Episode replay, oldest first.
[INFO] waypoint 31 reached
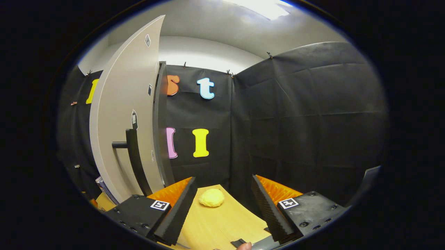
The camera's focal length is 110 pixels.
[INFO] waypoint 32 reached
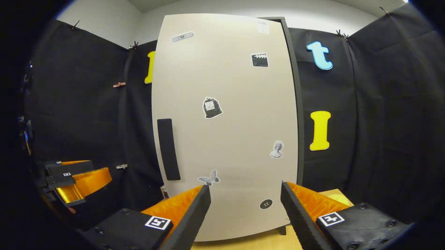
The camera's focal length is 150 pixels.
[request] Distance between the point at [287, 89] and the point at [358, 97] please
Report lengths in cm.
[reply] 91.6
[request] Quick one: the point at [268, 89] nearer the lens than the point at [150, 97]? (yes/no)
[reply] Yes
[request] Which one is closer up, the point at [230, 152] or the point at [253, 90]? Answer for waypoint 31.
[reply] point at [253, 90]
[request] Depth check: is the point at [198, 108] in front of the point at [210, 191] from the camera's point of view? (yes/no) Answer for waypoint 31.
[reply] No
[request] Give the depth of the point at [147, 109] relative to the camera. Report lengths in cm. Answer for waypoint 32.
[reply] 80.1
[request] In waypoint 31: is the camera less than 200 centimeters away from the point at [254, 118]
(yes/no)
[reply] Yes
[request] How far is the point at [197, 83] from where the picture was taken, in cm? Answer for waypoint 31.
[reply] 101.0
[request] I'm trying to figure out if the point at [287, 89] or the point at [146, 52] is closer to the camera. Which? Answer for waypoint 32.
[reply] point at [287, 89]
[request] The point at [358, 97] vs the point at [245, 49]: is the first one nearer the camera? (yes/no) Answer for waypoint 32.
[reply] No
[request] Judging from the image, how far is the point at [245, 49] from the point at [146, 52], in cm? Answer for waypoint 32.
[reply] 85.3
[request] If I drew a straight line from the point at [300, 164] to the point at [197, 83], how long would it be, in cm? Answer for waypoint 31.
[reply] 115.5
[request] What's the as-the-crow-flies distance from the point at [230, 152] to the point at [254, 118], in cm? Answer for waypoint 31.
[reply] 53.7
